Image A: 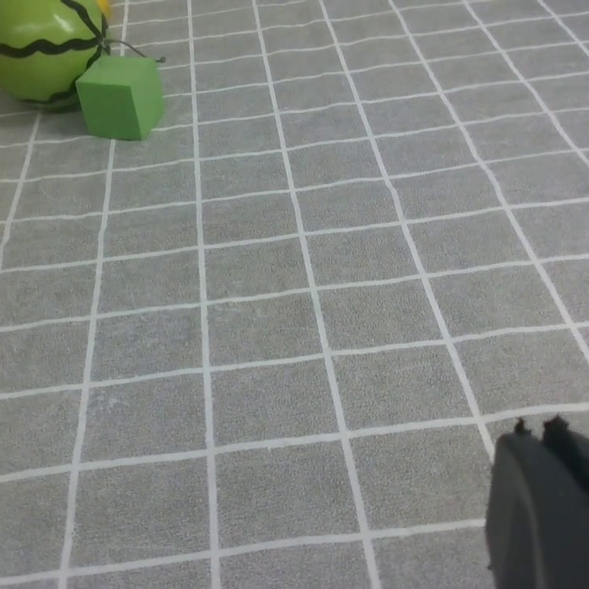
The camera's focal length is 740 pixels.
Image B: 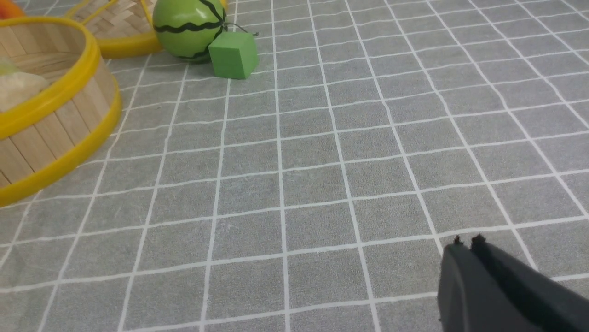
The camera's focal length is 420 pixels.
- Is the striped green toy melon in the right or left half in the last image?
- Left
